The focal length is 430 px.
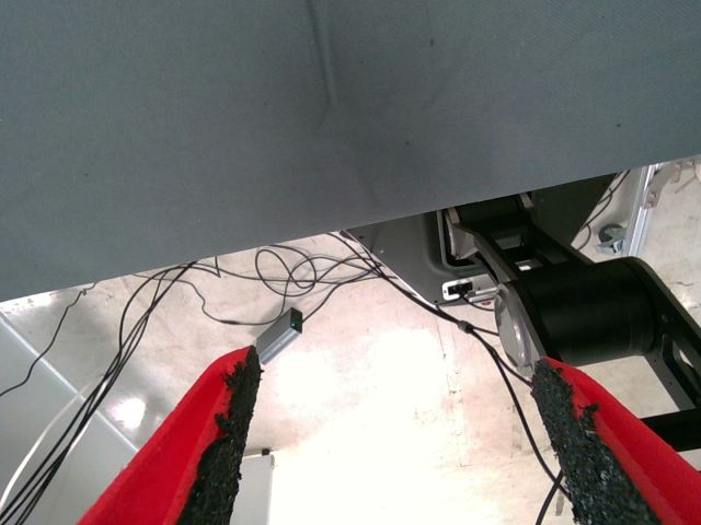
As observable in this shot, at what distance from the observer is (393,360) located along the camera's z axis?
1.65 meters

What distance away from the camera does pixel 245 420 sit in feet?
0.28

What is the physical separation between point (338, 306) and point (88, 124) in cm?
128.8

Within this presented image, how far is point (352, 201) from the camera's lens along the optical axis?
0.754ft

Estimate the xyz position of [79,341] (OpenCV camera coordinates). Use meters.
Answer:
(-0.955, 0.257, 1.444)

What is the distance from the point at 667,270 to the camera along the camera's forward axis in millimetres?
1462

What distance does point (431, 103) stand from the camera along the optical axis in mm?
201

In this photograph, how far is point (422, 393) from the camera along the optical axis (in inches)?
70.66

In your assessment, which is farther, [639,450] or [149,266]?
[149,266]

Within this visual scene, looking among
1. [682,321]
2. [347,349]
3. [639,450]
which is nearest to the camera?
[639,450]

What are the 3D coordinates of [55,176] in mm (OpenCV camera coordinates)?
(-149, -44, 207)

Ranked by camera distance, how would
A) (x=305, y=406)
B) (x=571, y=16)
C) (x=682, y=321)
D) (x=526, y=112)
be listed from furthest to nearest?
(x=305, y=406)
(x=682, y=321)
(x=526, y=112)
(x=571, y=16)

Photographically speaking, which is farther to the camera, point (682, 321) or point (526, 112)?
point (682, 321)

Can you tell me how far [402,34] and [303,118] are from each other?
2.24 inches

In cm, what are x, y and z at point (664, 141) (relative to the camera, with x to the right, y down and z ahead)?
(16.3, -6.7, 22.4)

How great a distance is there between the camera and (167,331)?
1485 mm

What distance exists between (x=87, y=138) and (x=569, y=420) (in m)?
0.22

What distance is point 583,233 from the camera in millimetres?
1328

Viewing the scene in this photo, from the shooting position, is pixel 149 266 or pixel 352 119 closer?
pixel 352 119

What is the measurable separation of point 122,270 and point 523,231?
73.2 cm

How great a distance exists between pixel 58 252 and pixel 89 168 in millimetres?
59

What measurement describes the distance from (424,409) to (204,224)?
179.7 centimetres

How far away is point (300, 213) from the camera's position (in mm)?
231
